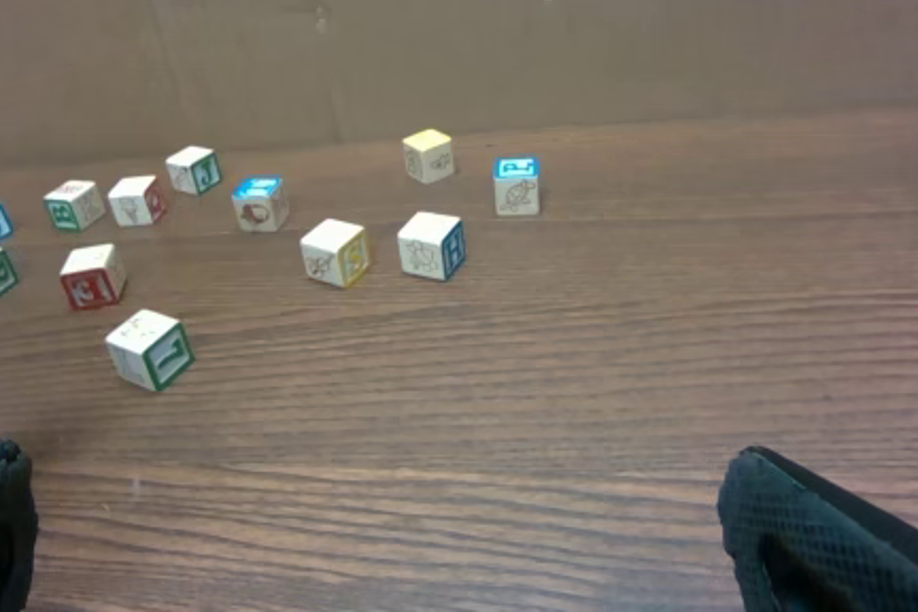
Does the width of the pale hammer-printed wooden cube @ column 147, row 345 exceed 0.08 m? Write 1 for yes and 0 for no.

0

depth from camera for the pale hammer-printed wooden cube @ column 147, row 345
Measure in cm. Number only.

36.4

